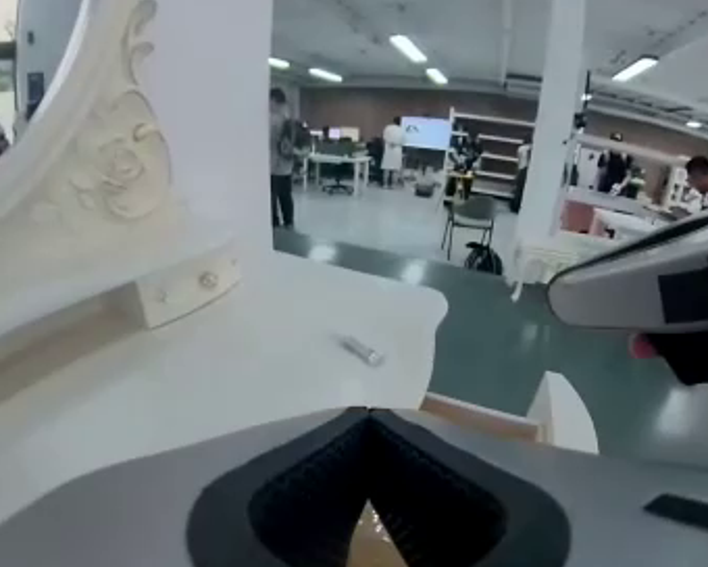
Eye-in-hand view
### Can you tell me whether the spot at pixel (225, 7) or the spot at pixel (323, 432) is closer to the camera?
A: the spot at pixel (225, 7)
B: the spot at pixel (323, 432)
B: the spot at pixel (323, 432)

### please estimate depth for the spot at pixel (198, 317)
A: 390 millimeters
B: 788 millimeters
A: 390 millimeters

### What's the 3D distance the spot at pixel (198, 317) to the spot at pixel (323, 432)?
A: 98 millimeters
B: 356 millimeters
C: 678 millimeters
D: 187 millimeters
B: 356 millimeters

### Out of the spot at pixel (613, 319) and the spot at pixel (584, 138), which one is the farther away?
A: the spot at pixel (613, 319)
B: the spot at pixel (584, 138)
B: the spot at pixel (584, 138)

